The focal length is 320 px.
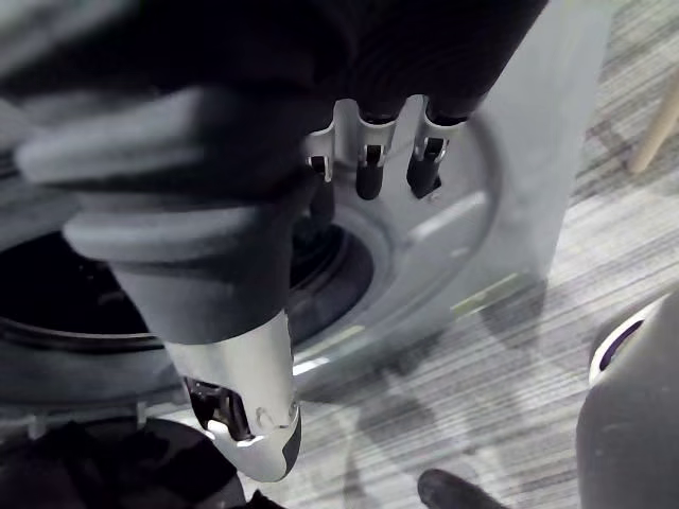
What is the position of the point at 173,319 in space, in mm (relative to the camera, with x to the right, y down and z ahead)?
(-35, 12, 72)

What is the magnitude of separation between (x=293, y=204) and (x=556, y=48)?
12.9cm

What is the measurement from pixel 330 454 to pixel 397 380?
0.703 feet

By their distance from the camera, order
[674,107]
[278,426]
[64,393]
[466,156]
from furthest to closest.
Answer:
[674,107]
[64,393]
[466,156]
[278,426]

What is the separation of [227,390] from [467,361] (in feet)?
1.80

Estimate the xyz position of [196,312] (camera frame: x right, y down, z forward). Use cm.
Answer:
(-3.0, 1.0, 7.2)

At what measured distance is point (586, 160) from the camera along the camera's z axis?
53.0cm

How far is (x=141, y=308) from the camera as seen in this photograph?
0.07 meters

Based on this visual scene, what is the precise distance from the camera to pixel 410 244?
0.794 feet

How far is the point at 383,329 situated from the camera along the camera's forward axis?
0.43 meters

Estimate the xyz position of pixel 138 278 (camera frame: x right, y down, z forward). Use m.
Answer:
(-0.039, 0.002, 0.065)

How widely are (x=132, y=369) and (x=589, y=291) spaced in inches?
24.72

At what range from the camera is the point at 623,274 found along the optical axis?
18.74 inches

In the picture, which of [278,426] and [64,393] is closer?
[278,426]

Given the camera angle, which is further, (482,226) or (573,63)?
(482,226)

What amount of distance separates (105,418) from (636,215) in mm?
757

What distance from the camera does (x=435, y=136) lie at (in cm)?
10.9

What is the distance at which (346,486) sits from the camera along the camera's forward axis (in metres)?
0.63

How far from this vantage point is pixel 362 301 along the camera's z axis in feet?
1.07

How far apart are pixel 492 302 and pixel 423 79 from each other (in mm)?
563

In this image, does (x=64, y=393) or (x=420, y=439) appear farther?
(x=420, y=439)

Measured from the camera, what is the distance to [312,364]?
1.653 feet

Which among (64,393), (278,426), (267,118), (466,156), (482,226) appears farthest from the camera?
(64,393)
